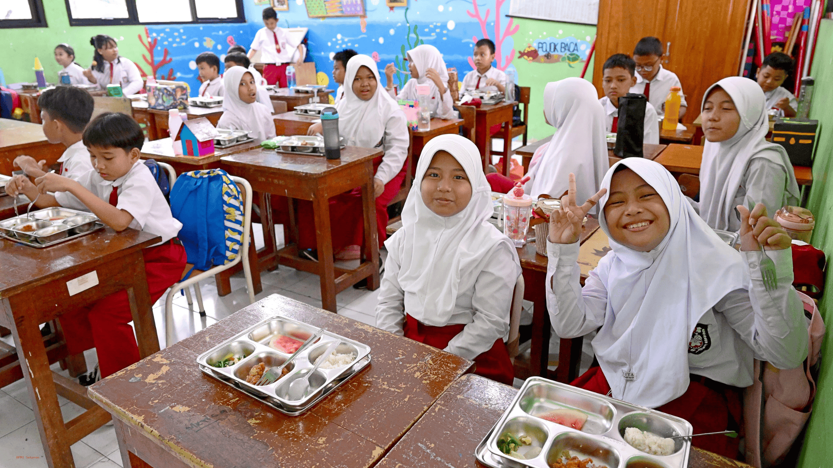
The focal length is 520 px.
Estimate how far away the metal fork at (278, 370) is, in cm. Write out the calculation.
Edges: (319, 329), (263, 385)
Actual size ≈ 17.2 cm
Size in pixels = √((319 - 263)² + (385 - 329)²) = 79 px
Distance = focal length × actual size / size in pixels = 520 × 17.2 / 79 = 113.2 cm
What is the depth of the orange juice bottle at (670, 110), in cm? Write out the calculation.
Edges: (675, 86), (669, 129)
Actual size ≈ 34.1 cm
Size in pixels = √((675 - 669)² + (129 - 86)²) = 43 px
Distance = focal length × actual size / size in pixels = 520 × 34.1 / 43 = 412.4 cm
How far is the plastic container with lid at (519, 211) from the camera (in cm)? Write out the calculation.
Edges: (517, 182), (519, 247)
Actual size ≈ 23.7 cm
Size in pixels = √((519 - 517)² + (247 - 182)²) = 65 px
Distance = focal length × actual size / size in pixels = 520 × 23.7 / 65 = 189.6 cm
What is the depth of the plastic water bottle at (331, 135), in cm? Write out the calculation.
Edges: (329, 106), (331, 159)
Actual size ≈ 29.0 cm
Size in pixels = √((331 - 329)² + (159 - 106)²) = 53 px
Distance = focal length × actual size / size in pixels = 520 × 29.0 / 53 = 284.5 cm
